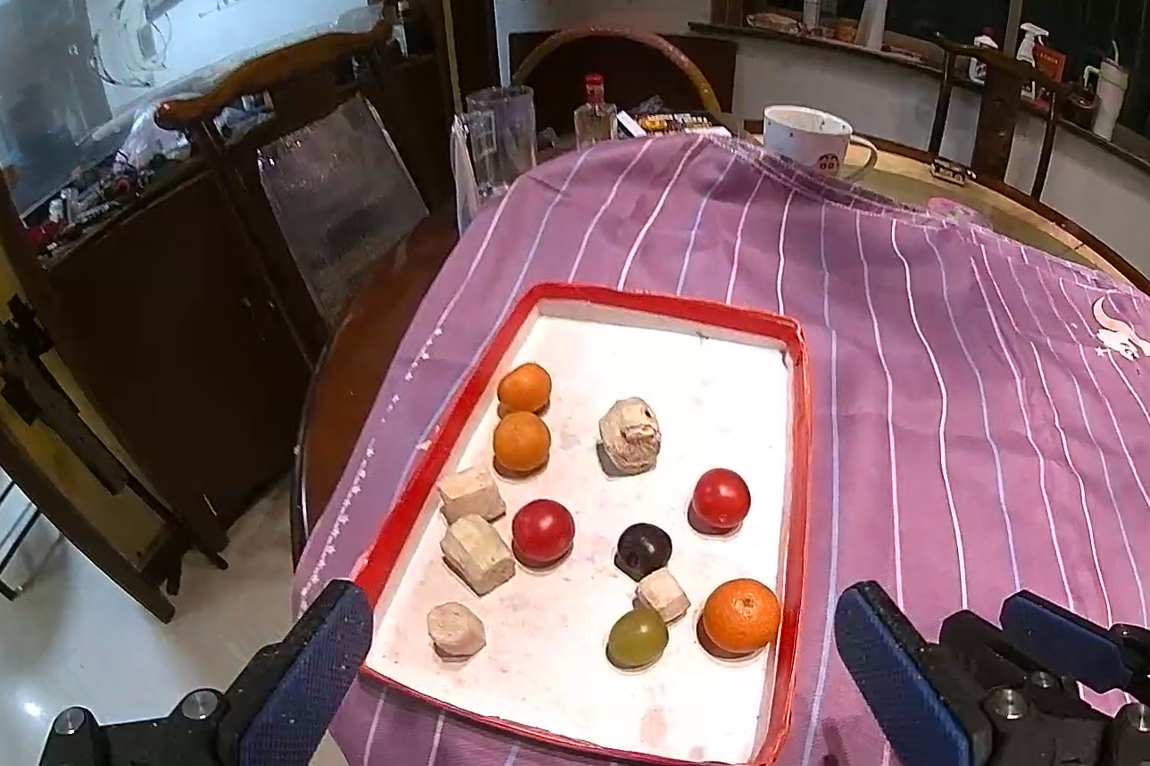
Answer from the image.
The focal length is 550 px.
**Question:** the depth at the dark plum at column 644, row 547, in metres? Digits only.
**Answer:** 0.262

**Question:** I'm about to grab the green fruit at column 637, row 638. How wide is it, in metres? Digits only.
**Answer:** 0.026

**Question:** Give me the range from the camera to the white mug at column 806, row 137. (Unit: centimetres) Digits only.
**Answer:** 49.2

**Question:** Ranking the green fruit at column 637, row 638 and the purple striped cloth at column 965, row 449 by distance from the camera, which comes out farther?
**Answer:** purple striped cloth

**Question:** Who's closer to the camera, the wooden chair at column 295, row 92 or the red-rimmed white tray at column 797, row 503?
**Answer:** red-rimmed white tray

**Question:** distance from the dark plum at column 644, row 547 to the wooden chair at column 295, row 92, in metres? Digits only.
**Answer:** 0.722

